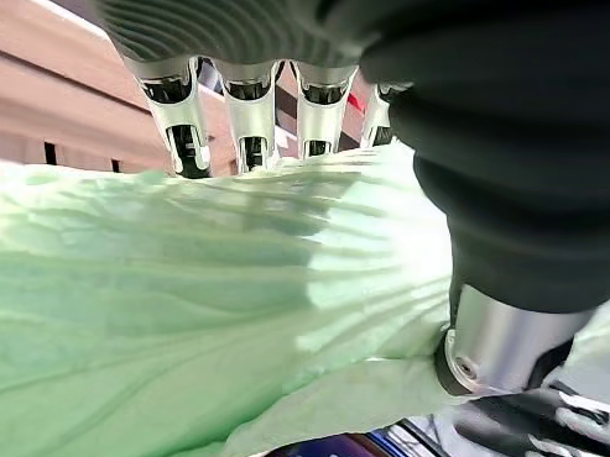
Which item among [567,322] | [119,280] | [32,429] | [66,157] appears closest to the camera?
[567,322]

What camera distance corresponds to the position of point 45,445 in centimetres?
9.9

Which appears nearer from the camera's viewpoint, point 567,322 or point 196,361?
point 567,322

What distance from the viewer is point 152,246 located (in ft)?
0.420

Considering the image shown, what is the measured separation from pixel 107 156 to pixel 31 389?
1.570ft

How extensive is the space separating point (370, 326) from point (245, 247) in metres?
0.049

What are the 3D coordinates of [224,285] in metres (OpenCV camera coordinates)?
(-0.026, 0.019, 0.124)

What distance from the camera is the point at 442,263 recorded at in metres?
0.133

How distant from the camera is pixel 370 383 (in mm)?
115

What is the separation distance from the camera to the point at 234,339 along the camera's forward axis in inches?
4.63

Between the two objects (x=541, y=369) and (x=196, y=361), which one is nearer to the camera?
(x=541, y=369)

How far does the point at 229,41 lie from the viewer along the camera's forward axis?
0.288 feet

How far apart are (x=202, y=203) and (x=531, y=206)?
0.349 feet

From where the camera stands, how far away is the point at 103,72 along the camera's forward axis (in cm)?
41.1

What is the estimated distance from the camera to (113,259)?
124 mm

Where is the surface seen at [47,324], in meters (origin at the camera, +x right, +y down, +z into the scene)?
(-0.074, 0.028, 0.108)

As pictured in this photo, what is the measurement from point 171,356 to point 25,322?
0.042 m

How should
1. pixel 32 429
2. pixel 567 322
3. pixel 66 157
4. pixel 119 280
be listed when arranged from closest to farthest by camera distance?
pixel 567 322
pixel 32 429
pixel 119 280
pixel 66 157

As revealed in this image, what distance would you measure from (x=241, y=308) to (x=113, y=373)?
0.041 m

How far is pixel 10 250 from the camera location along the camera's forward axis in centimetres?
11.9

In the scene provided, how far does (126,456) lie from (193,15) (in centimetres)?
11.4

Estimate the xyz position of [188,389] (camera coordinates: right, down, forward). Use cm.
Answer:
(-3.4, 4.8, 11.0)
